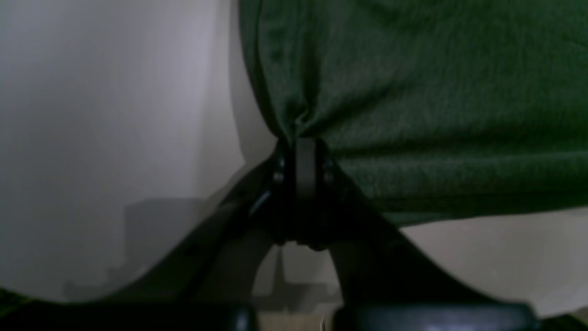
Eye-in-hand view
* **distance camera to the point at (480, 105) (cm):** 14.1
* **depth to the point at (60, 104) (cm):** 16.0
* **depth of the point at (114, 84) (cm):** 15.9
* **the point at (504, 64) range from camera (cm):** 14.1
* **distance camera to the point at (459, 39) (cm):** 14.0
